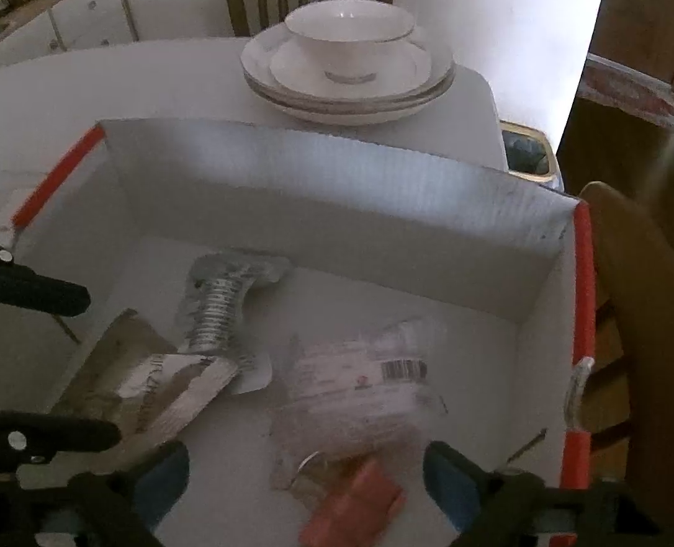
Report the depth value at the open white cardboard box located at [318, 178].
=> 0.245 m
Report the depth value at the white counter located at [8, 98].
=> 0.546 m
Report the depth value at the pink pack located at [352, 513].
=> 0.194 m
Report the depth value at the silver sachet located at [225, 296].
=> 0.268 m
